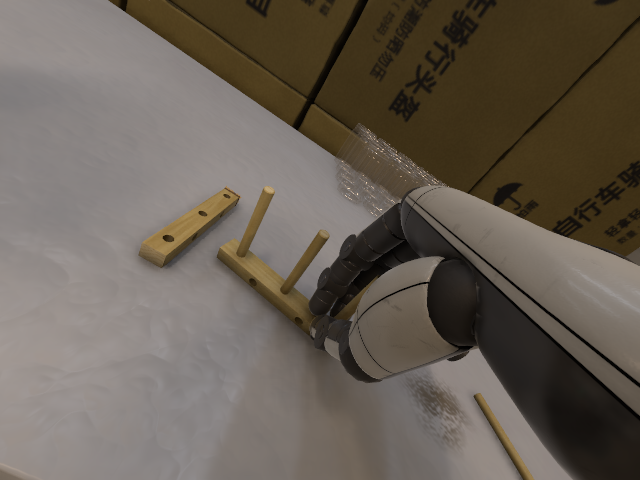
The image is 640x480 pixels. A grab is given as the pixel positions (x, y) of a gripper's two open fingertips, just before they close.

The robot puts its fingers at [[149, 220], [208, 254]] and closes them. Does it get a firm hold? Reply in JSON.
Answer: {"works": false, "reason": "blocked"}

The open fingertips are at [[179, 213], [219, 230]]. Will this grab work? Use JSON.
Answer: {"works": true}

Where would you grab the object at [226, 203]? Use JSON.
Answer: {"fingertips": [[180, 210], [218, 233]]}

